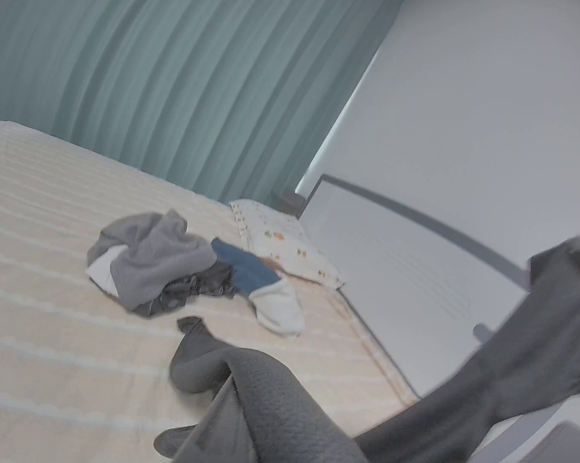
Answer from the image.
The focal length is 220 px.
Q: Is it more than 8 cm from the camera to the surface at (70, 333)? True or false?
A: true
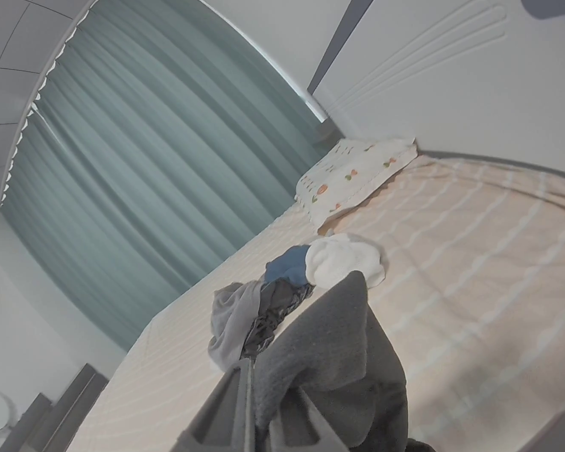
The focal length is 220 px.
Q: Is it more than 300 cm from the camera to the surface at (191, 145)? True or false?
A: false
